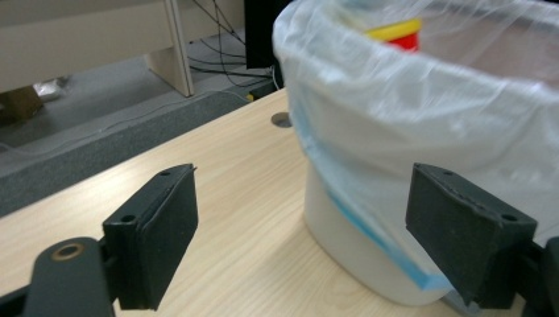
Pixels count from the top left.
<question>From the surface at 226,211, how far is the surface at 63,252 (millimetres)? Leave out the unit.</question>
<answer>312</answer>
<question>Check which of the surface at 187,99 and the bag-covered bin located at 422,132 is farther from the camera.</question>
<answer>surface at 187,99</answer>
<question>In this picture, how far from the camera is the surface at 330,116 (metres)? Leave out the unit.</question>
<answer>0.184</answer>
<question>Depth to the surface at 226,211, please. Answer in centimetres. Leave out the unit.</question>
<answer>36.7</answer>
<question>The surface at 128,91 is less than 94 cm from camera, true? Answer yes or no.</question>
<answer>no</answer>
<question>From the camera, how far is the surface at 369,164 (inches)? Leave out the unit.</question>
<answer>7.5</answer>
